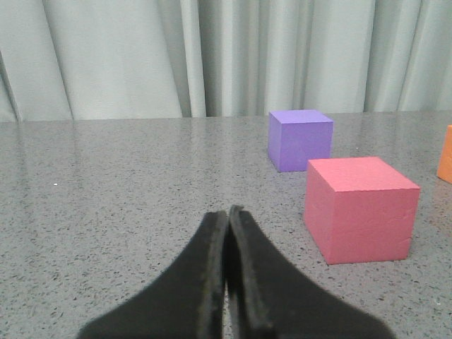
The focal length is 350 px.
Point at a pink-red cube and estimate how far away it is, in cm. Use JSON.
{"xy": [360, 207], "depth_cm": 23.8}
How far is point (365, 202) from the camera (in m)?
0.24
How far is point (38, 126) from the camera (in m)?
0.60
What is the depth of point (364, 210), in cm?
23.9
